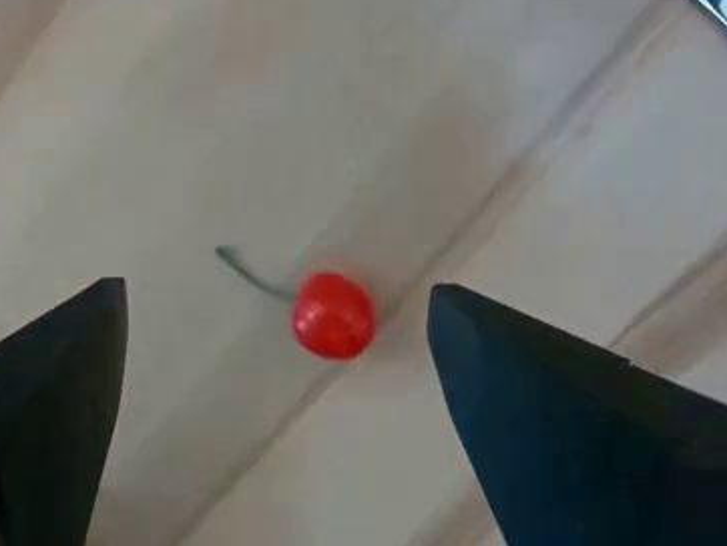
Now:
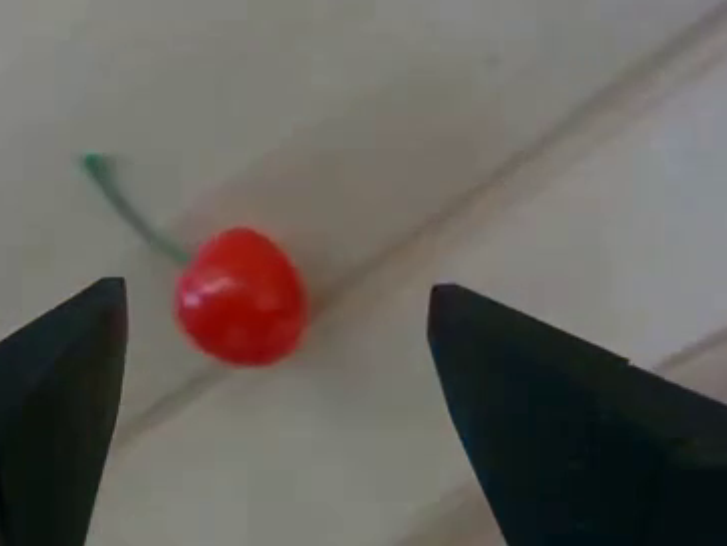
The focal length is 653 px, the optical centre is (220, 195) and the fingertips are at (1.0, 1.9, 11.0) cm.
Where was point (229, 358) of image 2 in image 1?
[334, 359]
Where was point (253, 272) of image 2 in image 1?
[335, 299]
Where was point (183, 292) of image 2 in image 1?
[296, 320]
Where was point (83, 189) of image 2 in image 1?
[219, 268]
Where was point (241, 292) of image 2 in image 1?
[331, 314]
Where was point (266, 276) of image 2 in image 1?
[344, 300]
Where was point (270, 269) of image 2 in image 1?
[346, 296]
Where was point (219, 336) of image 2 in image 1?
[324, 345]
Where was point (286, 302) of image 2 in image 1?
[362, 315]
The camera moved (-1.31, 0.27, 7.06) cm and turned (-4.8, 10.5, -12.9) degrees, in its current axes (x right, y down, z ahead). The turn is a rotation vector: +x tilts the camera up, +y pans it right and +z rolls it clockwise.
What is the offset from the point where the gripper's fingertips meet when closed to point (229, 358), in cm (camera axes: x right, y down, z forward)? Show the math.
Match in image 1: (334, 359)
Lens distortion: small
Without the rotation = (334, 359) rotated by (4.8, -10.5, 12.9) degrees = (181, 308)
Disparity in y = 308 − 358 = -50 px
Pixels from centre = 308 − 195 = 113 px
Depth = (focal length × move down − pixels from centre × move ahead) / disparity = (653 × 0.27 − 113 × 7.06) / (-50) = (176.31 − 797.78) / (-50) = -621.47 / (-50) = 12.4 cm
Right of the camera = (x − centre x) × depth / focal length = (229 − 220) × 12.4 / 653 = 0.2 cm
Down from the camera = (y − centre y) × depth / focal length = (358 − 195) × 12.4 / 653 = 3.1 cm
Offset = (right, down, depth) − fingertips = (0.2, 3.1, 12.4) − (1.0, 1.9, 11.0) = (-0.8, 1.2, 1.4) cm
Is that point where the fingertips would close? maybe
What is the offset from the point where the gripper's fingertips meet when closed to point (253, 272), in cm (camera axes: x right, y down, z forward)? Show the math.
Match in image 1: (335, 299)
Lens distortion: small
Without the rotation = (335, 299) rotated by (4.8, -10.5, 12.9) degrees = (195, 252)
Disparity in x = 195 − 253 = -58 px
Pixels from centre = 195 − 220 = -25 px
Depth = (focal length × move right − pixels from centre × move ahead) / disparity = (653 × (-1.31) − (-25) × 7.06) / (-58) = (-855.43 − (-176.5)) / (-58) = -678.93 / (-58) = 11.7 cm
Right of the camera = (x − centre x) × depth / focal length = (253 − 220) × 11.7 / 653 = 0.6 cm
Down from the camera = (y − centre y) × depth / focal length = (272 − 195) × 11.7 / 653 = 1.4 cm
Offset = (right, down, depth) − fingertips = (0.6, 1.4, 11.7) − (1.0, 1.9, 11.0) = (-0.4, -0.5, 0.7) cm
Is that point where the fingertips would close? maybe
